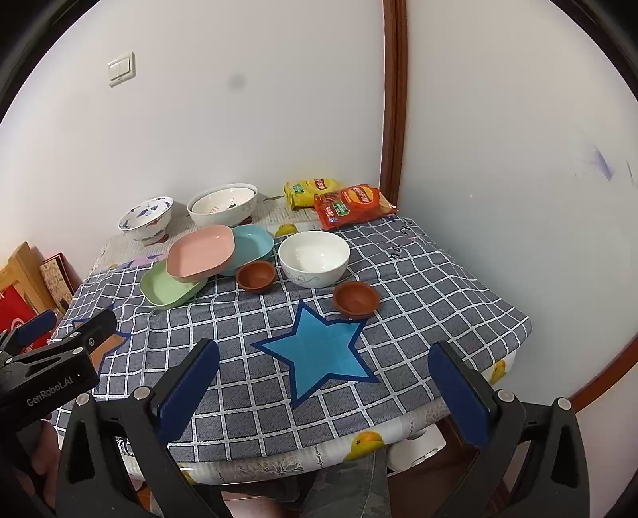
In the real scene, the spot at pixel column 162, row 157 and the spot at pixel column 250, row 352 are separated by 62 centimeters, point to point.
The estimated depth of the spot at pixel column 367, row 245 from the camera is 52 centimeters.
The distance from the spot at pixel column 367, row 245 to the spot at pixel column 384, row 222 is 13 centimeters.
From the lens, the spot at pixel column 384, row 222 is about 61 centimeters away.
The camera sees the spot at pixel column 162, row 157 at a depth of 55 centimeters.
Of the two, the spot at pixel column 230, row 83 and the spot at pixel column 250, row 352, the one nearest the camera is the spot at pixel column 250, row 352.
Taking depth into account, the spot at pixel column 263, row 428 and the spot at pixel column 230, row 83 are 77 centimeters apart.
